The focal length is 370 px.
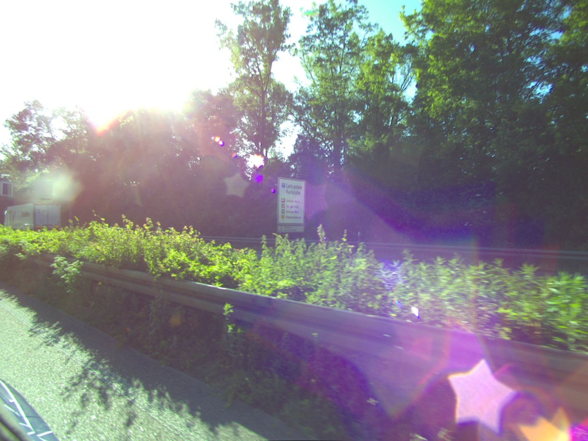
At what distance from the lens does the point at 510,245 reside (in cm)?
1663

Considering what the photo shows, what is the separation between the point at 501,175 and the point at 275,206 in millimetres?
14863

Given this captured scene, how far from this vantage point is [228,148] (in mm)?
48800

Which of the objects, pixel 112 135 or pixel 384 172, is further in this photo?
pixel 112 135

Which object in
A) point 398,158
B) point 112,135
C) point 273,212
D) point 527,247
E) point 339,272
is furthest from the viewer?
point 112,135

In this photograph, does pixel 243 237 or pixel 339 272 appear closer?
pixel 339 272

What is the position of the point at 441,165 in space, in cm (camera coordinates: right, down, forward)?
(844, -303, 2064)

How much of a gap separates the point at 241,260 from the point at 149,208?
3989 centimetres

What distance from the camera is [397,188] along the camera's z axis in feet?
70.2

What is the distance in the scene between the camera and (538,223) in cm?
1657

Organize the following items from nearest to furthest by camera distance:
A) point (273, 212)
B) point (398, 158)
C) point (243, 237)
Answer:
point (398, 158) → point (273, 212) → point (243, 237)

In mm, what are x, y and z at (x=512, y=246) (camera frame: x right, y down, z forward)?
(9811, 1139, 16152)

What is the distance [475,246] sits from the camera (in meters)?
17.8

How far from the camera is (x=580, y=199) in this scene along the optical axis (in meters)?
15.1

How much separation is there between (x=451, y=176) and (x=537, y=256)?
21.7 ft

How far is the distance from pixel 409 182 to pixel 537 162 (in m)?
6.18

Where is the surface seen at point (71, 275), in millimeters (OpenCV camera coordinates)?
(-6092, 1466, 10253)

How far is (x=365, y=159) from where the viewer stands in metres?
22.9

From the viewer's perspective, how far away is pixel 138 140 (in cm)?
4219

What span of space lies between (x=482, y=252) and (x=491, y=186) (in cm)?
476

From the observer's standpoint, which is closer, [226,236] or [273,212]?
[273,212]

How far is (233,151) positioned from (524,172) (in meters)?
37.9

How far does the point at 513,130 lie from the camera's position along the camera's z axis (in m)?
17.4
